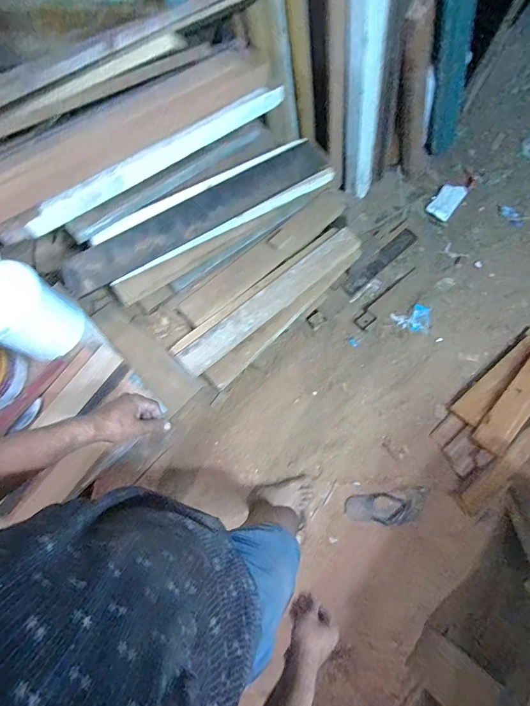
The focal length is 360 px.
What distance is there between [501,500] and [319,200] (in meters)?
1.250

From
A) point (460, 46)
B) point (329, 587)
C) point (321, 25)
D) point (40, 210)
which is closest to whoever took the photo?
point (40, 210)

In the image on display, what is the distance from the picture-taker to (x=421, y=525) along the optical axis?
129.6cm

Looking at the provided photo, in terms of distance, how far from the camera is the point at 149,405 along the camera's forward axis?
620 millimetres

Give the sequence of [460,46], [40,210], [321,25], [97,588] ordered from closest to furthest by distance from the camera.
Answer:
[97,588]
[40,210]
[321,25]
[460,46]

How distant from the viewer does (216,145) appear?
0.974m

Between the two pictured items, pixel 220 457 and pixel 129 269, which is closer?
pixel 129 269

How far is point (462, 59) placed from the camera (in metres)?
1.460

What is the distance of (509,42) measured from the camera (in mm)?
1777

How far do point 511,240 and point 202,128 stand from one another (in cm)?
150.7

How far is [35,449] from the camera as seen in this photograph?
465mm

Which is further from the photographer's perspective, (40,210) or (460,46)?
(460,46)

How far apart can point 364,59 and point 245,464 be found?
55.83 inches

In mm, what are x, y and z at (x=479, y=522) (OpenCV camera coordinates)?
(765, 606, 1280)

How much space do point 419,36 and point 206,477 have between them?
65.91 inches

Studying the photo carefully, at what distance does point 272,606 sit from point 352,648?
0.938 m

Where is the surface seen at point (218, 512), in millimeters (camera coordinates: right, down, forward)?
(-169, 583, 1312)

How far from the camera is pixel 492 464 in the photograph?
128.0cm

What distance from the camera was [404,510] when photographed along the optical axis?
1.323 metres

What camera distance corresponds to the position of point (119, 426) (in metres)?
0.559

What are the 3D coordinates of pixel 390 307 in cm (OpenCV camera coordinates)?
(53.7, -19.6, 153.5)

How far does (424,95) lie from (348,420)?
1.402 metres

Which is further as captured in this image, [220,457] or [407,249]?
[407,249]
